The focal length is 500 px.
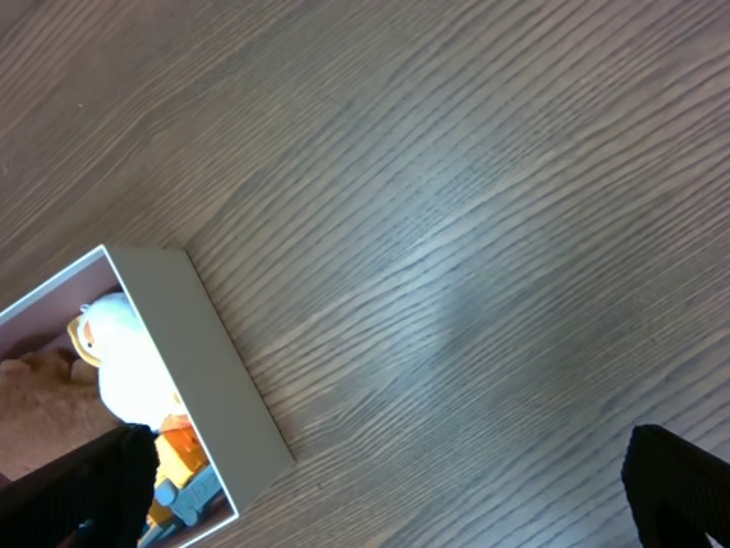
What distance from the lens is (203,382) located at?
33.8 centimetres

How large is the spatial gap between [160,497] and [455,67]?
1.208 ft

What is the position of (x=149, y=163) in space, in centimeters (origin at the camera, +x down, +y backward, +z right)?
(-9.2, -41.5, -17.9)

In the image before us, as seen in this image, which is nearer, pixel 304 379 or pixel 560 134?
pixel 560 134

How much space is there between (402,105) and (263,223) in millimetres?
139

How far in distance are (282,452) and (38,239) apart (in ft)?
0.94

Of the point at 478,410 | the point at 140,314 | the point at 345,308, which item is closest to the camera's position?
the point at 140,314

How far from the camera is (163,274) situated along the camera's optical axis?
36.2 cm

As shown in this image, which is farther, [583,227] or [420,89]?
[420,89]

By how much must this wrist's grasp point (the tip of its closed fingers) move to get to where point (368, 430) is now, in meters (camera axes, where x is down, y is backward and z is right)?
(0.082, -0.273, 0.000)

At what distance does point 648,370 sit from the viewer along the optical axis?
32.2 centimetres

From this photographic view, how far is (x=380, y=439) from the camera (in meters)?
0.37

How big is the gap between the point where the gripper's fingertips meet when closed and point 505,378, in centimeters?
27.1

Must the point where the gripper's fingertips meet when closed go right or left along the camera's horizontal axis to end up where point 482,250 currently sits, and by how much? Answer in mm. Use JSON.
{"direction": "right", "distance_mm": 81}

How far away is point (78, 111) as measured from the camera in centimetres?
43.2

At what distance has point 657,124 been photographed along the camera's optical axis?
0.32 m

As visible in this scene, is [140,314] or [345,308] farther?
[345,308]

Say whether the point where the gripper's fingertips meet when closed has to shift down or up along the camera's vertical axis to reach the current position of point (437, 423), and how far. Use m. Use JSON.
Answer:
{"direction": "down", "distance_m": 0.074}

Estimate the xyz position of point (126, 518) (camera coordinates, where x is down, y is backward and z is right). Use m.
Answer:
(0.043, -0.089, -0.042)

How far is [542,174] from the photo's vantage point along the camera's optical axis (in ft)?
1.12

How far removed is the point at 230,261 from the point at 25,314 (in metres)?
0.15

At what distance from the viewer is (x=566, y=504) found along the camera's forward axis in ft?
1.10

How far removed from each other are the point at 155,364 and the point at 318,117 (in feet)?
0.70

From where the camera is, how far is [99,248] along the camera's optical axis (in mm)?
324

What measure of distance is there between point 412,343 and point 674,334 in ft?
0.58

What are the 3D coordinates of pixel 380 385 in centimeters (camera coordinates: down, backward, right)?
(8.3, -36.6, 1.2)

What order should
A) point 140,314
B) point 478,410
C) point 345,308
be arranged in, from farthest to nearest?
point 345,308 → point 478,410 → point 140,314
